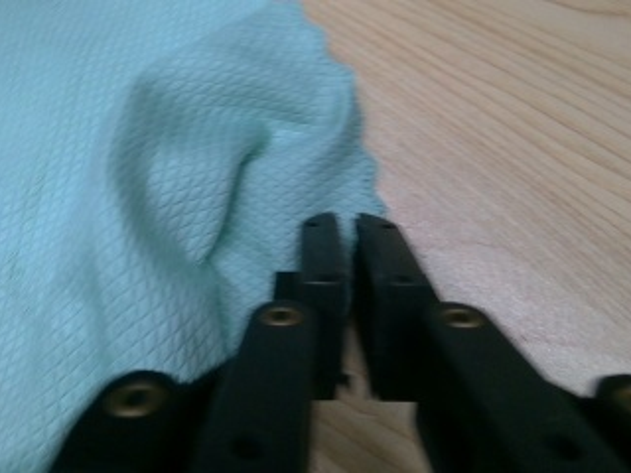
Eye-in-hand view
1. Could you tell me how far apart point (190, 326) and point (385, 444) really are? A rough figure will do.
roughly 5 cm
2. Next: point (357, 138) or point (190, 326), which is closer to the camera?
point (190, 326)
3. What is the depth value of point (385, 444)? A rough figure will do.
roughly 10 cm
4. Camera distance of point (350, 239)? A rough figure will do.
roughly 10 cm
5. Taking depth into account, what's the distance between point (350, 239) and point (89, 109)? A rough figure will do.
roughly 8 cm
